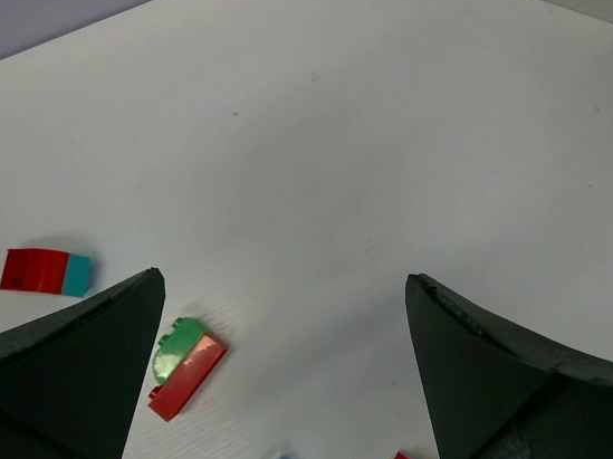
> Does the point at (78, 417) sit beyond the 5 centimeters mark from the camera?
Yep
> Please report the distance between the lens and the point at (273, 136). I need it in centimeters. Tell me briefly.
The point at (273, 136) appears at a camera distance of 39.3 centimeters.
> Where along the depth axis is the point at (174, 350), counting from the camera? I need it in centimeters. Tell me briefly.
The point at (174, 350) appears at a camera distance of 31.5 centimeters.
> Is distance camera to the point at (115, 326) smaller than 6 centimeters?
Nope
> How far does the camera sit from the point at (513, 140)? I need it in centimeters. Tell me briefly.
The camera is separated from the point at (513, 140) by 41.0 centimeters.
